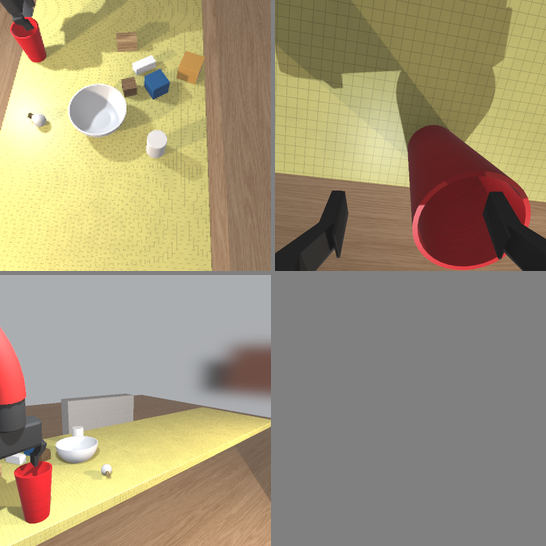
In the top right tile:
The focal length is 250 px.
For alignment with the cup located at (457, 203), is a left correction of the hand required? Nope.
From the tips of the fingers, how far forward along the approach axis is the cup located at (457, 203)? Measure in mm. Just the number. 43
